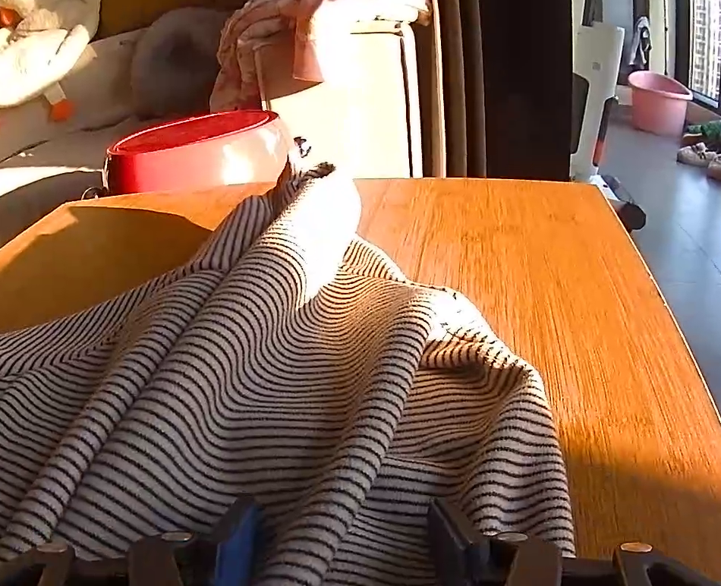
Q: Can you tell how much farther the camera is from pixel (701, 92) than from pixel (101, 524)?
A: Pixel (701, 92) is farther by 2.942 m.
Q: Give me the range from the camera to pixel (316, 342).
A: I'd say 0.212 m.
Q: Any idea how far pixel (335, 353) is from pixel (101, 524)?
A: Somewhere around 0.107 m.
